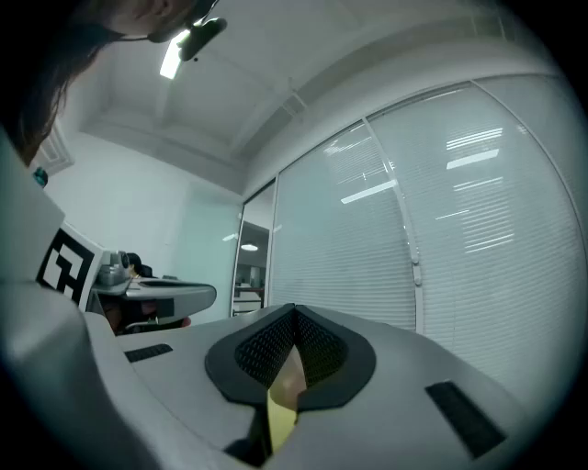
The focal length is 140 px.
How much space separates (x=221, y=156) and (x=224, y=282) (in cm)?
221.2

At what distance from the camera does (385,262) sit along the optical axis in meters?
0.625

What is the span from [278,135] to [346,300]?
2.566 meters

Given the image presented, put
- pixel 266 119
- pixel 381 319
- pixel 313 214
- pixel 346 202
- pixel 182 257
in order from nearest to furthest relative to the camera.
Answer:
pixel 381 319 < pixel 346 202 < pixel 313 214 < pixel 182 257 < pixel 266 119

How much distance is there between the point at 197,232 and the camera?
5.396ft

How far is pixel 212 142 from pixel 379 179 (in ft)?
9.370

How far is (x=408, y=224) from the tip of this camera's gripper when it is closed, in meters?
0.753

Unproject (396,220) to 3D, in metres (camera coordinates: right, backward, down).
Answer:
(0.535, -0.635, -0.068)

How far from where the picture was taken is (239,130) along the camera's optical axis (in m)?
2.121

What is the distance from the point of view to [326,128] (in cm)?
124.9

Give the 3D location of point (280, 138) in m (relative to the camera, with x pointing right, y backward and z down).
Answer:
(-0.231, -1.993, -1.560)

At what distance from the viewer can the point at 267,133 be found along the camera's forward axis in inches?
87.79

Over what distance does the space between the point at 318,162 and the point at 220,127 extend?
7.236 ft

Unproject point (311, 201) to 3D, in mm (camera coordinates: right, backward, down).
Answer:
(141, -1122, -266)

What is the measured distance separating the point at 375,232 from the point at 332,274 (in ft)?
1.180

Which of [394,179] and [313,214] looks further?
[313,214]

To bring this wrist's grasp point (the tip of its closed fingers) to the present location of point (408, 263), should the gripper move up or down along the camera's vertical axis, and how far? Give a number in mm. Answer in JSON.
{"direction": "down", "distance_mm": 91}

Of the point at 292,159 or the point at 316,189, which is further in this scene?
the point at 292,159

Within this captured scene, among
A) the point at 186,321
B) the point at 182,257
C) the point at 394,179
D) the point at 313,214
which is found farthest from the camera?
the point at 182,257

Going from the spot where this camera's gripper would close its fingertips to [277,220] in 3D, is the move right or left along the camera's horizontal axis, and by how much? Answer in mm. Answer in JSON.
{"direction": "left", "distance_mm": 174}

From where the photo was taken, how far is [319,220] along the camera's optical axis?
1018 millimetres

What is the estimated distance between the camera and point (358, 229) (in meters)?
0.780

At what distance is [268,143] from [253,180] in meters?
0.792

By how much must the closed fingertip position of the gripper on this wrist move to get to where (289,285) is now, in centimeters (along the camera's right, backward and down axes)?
(-3.2, -93.9, 35.7)

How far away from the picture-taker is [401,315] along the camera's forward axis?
0.497 metres

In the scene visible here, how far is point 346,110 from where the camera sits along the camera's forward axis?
1.097 m
